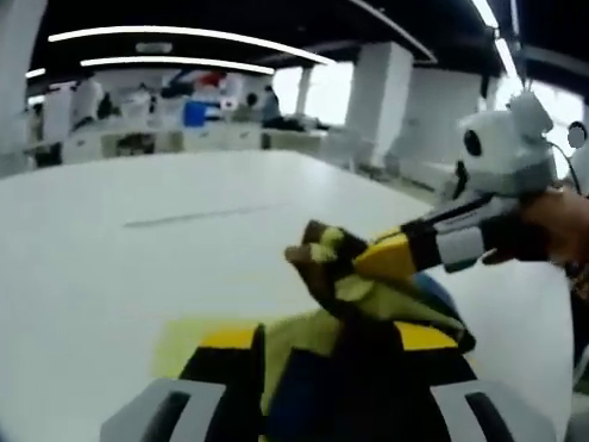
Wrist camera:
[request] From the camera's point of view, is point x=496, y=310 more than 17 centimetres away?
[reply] yes
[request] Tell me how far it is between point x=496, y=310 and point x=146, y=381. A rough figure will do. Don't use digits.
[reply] thirty-eight centimetres
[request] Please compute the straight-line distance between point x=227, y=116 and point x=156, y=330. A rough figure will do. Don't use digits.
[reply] five hundred eleven centimetres
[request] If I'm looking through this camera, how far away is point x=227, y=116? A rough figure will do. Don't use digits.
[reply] four hundred sixty-four centimetres
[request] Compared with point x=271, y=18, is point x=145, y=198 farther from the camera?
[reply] no
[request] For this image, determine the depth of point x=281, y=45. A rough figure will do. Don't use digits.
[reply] four hundred thirty-eight centimetres
